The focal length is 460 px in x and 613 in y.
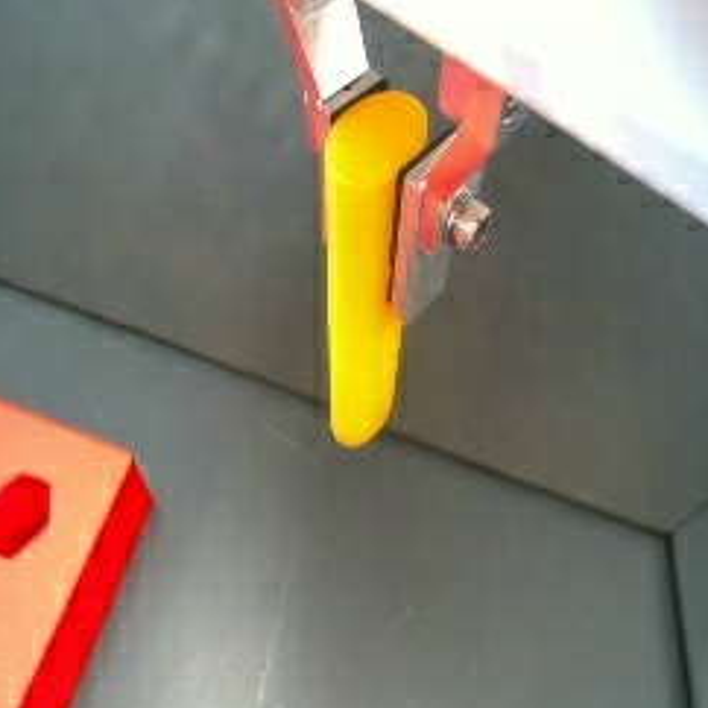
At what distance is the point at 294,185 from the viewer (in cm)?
31.9

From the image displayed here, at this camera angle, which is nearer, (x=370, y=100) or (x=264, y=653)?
(x=370, y=100)

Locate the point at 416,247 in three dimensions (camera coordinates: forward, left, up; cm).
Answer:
(11.8, -1.6, 2.1)

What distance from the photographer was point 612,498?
1.056 feet

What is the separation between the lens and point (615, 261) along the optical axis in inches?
11.67

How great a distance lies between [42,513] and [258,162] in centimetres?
21.5

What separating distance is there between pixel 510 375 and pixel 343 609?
0.16 metres

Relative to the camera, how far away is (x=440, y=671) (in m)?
0.27

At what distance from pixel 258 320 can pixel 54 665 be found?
192 mm

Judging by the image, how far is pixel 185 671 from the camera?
0.846ft

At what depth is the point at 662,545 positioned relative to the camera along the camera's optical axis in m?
0.32

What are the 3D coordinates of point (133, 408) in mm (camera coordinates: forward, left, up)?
(328, 159, -29)

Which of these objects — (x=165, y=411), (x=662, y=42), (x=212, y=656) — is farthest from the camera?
(x=165, y=411)

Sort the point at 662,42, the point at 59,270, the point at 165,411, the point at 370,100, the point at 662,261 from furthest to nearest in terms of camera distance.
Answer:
the point at 59,270 → the point at 165,411 → the point at 662,261 → the point at 370,100 → the point at 662,42

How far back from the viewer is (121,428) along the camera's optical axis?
0.32 meters

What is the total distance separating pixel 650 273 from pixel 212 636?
32.2 cm

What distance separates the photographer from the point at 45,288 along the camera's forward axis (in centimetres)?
35.5

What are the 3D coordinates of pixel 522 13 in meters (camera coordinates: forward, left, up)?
(0.070, -0.026, 0.039)

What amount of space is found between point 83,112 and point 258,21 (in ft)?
0.46

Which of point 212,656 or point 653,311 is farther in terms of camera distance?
point 653,311

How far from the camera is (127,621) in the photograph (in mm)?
266

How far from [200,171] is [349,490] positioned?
200 millimetres

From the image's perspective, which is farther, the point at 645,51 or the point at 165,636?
the point at 165,636
